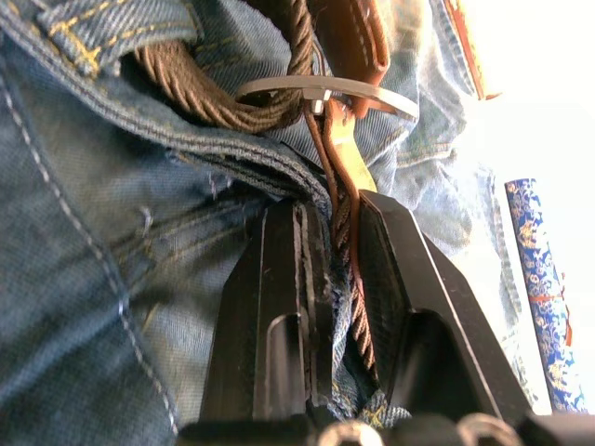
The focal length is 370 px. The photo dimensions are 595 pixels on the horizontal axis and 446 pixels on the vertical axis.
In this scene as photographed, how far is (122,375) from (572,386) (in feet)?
1.930

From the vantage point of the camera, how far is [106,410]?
74mm

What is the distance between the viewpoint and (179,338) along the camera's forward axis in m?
0.087

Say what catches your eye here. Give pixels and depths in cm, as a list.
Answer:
- buckle [325, 92]: 8.5 cm

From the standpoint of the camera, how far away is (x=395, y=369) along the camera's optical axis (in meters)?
0.065

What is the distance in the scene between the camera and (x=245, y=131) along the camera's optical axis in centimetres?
8.4

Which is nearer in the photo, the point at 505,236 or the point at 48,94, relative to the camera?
the point at 48,94

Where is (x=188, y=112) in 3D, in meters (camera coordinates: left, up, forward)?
(0.023, 0.022, 0.078)

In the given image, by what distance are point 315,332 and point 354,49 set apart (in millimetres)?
67

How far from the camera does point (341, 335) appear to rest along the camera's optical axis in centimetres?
9.0

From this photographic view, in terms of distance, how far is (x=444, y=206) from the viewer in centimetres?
27.5

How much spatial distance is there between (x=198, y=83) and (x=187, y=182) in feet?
0.096

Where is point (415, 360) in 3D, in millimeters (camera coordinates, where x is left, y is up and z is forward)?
(-21, -26, 63)

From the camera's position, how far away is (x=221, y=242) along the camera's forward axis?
103 mm

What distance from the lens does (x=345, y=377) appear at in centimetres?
9.6

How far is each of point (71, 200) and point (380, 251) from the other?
67mm

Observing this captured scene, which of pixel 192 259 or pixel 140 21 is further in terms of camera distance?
pixel 192 259
